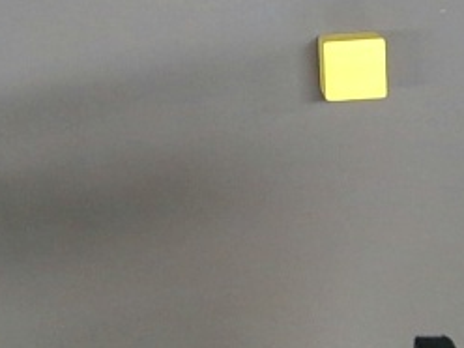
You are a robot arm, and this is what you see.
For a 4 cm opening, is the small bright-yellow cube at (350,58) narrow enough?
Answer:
No
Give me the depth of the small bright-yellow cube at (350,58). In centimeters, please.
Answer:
About 58.5 cm
